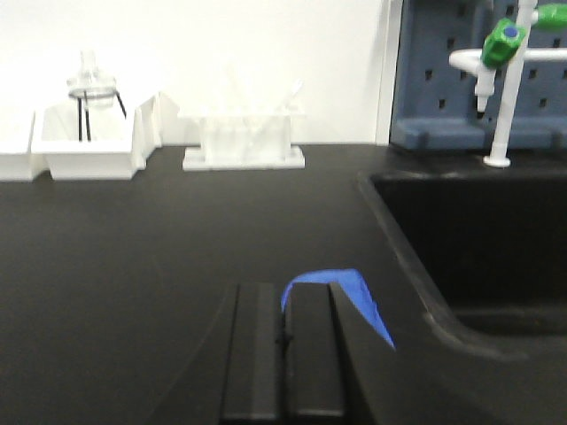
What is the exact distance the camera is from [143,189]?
2.250 ft

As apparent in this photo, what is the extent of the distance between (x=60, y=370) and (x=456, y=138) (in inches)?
28.61

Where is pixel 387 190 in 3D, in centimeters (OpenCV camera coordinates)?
(17.6, -1.1, 73.9)

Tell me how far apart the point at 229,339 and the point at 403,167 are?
72.4 centimetres

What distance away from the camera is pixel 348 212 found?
1.993 feet

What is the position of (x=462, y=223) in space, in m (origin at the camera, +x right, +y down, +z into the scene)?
(0.311, 0.046, 0.764)

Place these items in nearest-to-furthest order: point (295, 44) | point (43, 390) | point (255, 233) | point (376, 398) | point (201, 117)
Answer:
point (376, 398) < point (43, 390) < point (255, 233) < point (201, 117) < point (295, 44)

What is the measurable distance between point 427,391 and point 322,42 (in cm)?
84.3

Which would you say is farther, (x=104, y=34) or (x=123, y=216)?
(x=104, y=34)

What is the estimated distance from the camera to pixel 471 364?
344 mm

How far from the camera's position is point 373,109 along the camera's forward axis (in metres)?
0.903

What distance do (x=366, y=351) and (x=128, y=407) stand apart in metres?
0.278

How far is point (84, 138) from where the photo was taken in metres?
0.729

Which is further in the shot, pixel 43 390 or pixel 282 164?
pixel 282 164

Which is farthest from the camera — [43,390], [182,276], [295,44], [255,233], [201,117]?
[295,44]

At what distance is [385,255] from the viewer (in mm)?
500

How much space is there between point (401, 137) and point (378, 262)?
425 millimetres

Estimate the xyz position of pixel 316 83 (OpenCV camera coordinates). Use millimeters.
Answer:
(67, -227, 878)

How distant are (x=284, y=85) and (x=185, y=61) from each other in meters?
0.196

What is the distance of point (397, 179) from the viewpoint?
0.737m

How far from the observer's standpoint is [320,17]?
2.719 ft

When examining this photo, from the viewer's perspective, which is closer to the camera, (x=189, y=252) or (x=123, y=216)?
(x=189, y=252)

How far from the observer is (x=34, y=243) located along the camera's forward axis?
52.7 centimetres
